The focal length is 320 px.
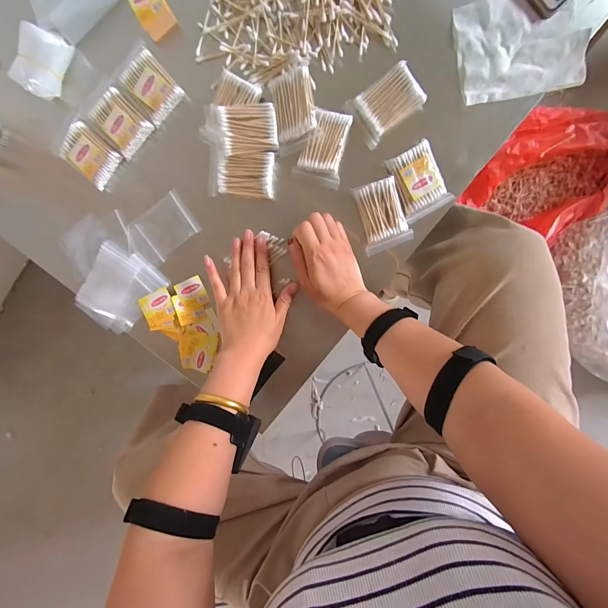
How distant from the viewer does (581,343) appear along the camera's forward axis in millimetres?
767

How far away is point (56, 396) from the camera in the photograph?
0.998 meters

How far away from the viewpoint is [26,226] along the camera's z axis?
0.501 meters

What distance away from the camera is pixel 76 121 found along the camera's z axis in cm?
43.5

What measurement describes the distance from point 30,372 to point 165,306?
856mm

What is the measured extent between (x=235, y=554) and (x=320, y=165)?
536 mm

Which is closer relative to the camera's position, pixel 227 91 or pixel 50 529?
pixel 227 91

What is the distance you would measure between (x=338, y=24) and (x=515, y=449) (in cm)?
49.7

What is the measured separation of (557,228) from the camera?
763mm

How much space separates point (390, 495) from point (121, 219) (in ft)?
1.629

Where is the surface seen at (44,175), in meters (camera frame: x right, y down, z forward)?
(-0.416, -0.205, 0.508)

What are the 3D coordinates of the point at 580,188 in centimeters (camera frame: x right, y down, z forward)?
(67.4, -28.2, 80.9)

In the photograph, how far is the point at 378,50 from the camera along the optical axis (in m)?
0.422

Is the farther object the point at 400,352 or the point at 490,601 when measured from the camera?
the point at 400,352

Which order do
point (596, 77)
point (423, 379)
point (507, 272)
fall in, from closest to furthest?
point (423, 379)
point (507, 272)
point (596, 77)

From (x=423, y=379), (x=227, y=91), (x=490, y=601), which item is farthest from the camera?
(x=227, y=91)

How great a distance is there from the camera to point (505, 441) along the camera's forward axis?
236 millimetres

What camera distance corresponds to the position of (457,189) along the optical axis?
1.464 ft

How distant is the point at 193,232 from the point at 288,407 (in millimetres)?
655

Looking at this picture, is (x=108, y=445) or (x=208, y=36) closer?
(x=208, y=36)

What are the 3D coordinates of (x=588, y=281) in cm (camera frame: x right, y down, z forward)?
(65.2, -5.1, 75.5)

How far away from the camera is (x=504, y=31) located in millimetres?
412

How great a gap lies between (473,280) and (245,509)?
0.450 meters
